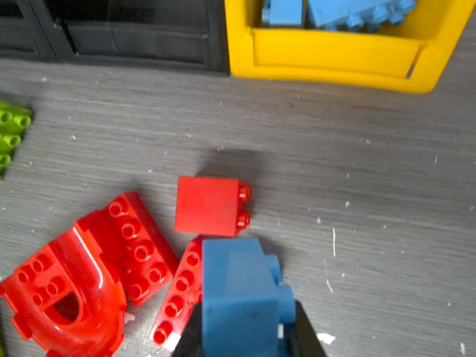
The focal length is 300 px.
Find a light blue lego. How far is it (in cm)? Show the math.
Pixel: (247, 301)
Opposite edges: (202, 324), (278, 324)
Size in the image = 278 - 202 = 76 px
Actual size ≈ 2.0 cm
Distance = focal length * actual size / size in the image = 300 * 2.0 / 76 = 7.9 cm
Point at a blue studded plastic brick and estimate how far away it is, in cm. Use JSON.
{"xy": [372, 1], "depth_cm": 17.6}
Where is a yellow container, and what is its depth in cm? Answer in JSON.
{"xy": [396, 58], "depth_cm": 16.4}
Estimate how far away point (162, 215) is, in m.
0.217
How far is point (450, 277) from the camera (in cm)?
18.3
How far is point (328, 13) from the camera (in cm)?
17.8
